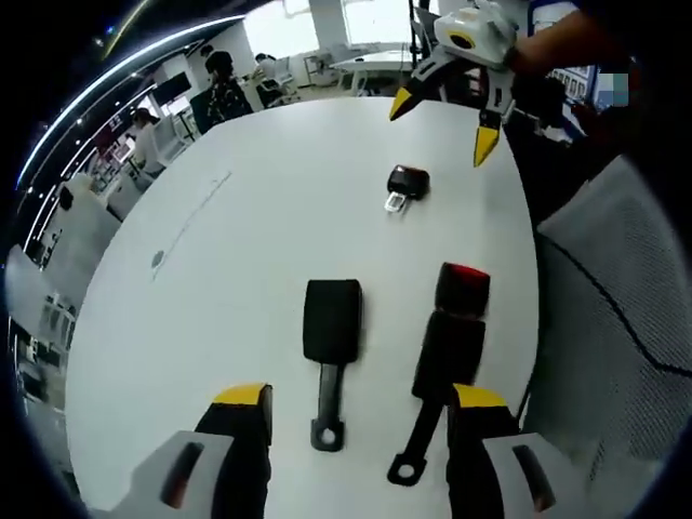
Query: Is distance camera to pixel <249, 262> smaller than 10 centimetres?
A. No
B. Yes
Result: A
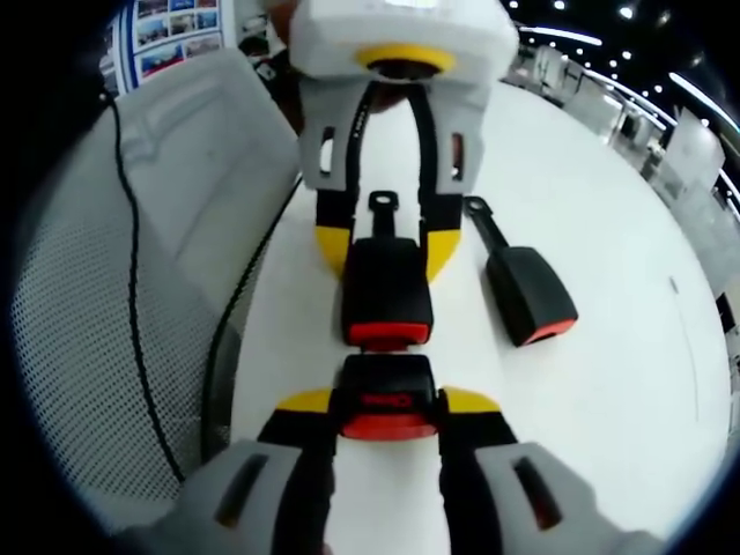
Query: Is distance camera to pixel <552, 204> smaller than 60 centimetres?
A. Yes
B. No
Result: A
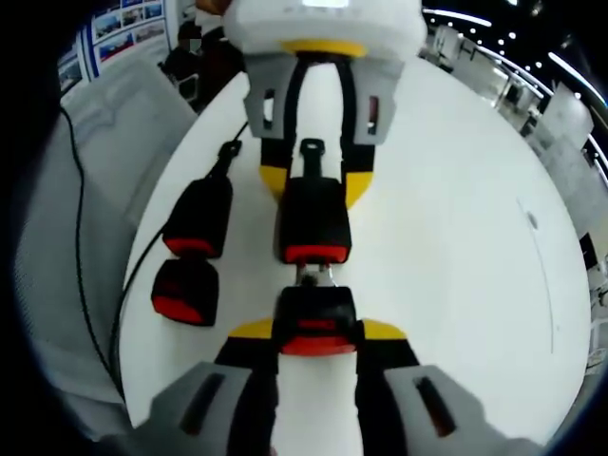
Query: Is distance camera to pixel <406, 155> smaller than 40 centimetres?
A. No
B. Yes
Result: B
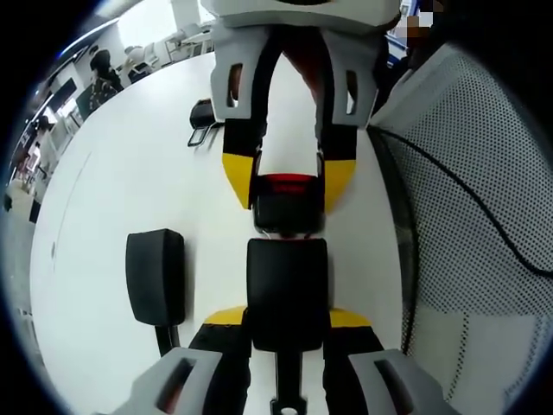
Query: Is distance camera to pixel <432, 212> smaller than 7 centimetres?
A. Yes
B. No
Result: B
